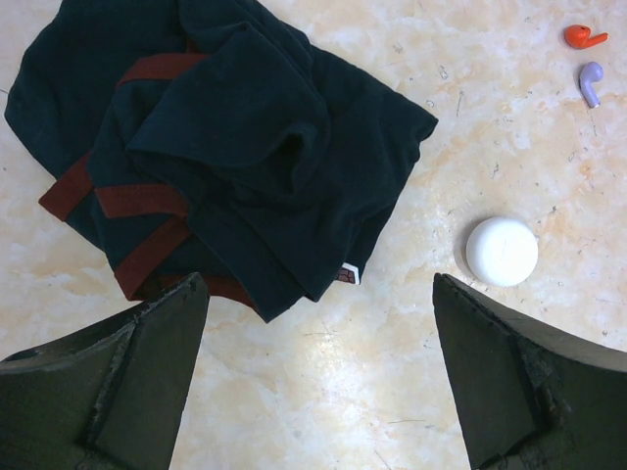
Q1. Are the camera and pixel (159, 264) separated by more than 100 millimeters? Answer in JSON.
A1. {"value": true}

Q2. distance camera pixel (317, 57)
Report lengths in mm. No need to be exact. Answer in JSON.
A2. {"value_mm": 253}

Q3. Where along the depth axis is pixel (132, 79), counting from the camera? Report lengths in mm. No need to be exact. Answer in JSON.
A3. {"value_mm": 205}

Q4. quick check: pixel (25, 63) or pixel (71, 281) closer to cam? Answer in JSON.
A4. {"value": "pixel (25, 63)"}

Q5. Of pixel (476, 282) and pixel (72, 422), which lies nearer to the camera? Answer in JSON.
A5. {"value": "pixel (72, 422)"}

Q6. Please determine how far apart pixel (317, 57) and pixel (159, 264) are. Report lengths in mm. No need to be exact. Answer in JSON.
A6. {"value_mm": 170}

